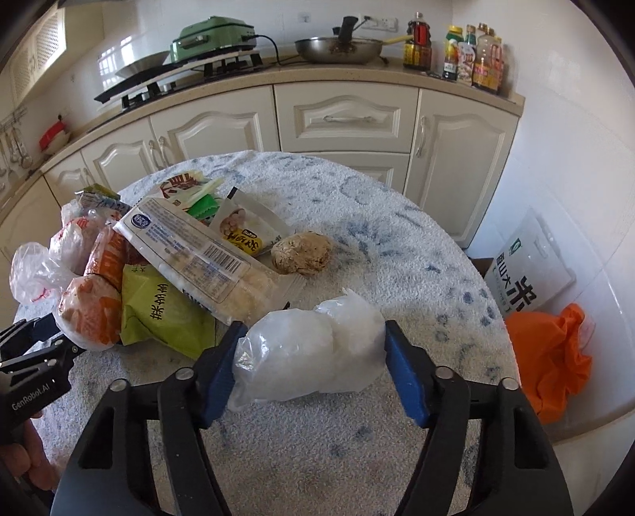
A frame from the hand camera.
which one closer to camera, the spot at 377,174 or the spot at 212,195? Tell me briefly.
It looks like the spot at 212,195 is nearer.
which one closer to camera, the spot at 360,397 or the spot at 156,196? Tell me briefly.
It looks like the spot at 360,397 is nearer.
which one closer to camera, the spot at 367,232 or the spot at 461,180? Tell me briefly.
It looks like the spot at 367,232 is nearer.
